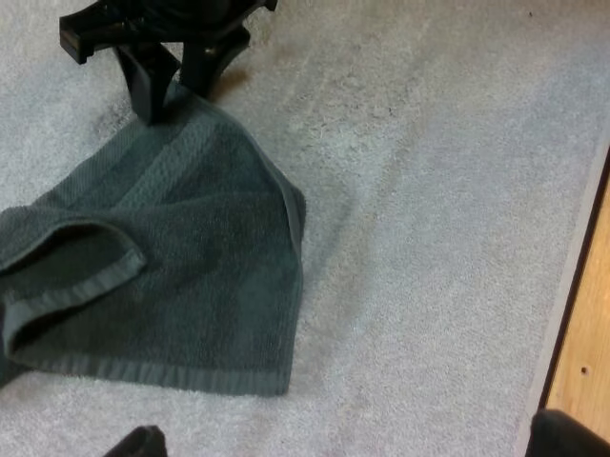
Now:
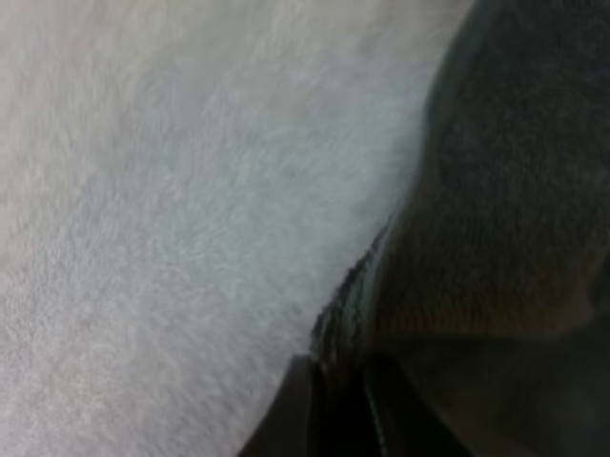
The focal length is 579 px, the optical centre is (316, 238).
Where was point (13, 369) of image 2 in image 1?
out of view
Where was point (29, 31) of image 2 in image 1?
out of view
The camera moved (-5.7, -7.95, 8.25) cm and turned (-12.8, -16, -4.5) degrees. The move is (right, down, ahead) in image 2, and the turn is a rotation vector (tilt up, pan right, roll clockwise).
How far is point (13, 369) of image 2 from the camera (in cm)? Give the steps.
Same point in image 1: out of view, so can't triangulate
Estimated depth: about 34.4 cm
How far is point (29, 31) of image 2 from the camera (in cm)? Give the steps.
Same point in image 1: out of view, so can't triangulate
Estimated depth: about 39.3 cm
